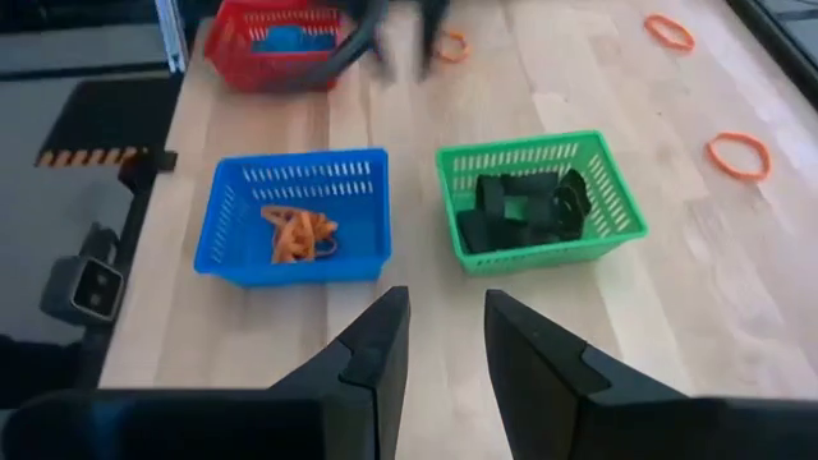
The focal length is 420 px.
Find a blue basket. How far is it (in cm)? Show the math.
Position in the image: (330, 183)
Endpoints: (287, 154), (294, 283)
Span in pixels = √((294 − 287)² + (283 − 154)²) = 129 px
True span ≈ 11.6 cm
Depth = focal length × true span ÷ span in pixels = 420 × 11.6 ÷ 129 = 37.8 cm
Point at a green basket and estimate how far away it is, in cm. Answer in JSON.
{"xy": [520, 157], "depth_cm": 38.2}
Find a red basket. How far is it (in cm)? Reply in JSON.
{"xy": [251, 69], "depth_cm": 46.1}
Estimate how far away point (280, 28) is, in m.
0.500
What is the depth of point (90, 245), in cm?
35.1
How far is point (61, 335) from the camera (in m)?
0.350
